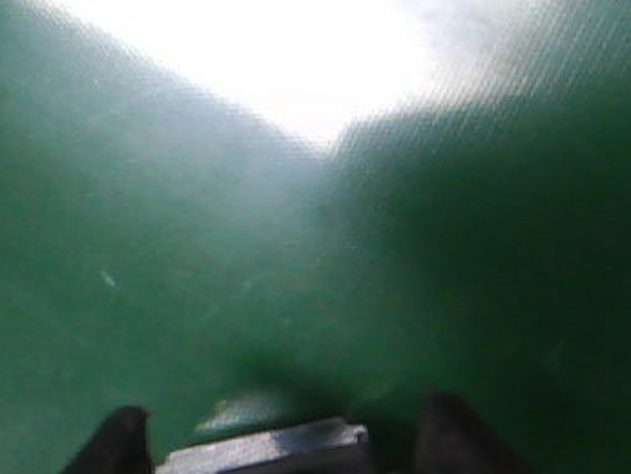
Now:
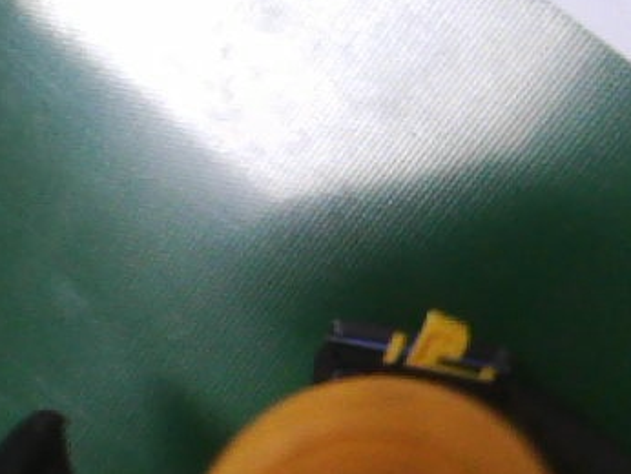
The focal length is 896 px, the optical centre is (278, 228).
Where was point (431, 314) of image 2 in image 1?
moved
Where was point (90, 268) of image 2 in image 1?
out of view
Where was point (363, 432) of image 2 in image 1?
moved
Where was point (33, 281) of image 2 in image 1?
out of view
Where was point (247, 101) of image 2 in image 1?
out of view
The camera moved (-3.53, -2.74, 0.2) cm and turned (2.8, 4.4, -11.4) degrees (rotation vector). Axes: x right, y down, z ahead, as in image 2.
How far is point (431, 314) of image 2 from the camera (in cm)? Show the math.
In image 1: it moved, so can't triangulate
Estimated depth ≈ 15.9 cm
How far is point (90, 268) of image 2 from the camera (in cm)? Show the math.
In image 1: out of view, so can't triangulate
Estimated depth ≈ 16.8 cm
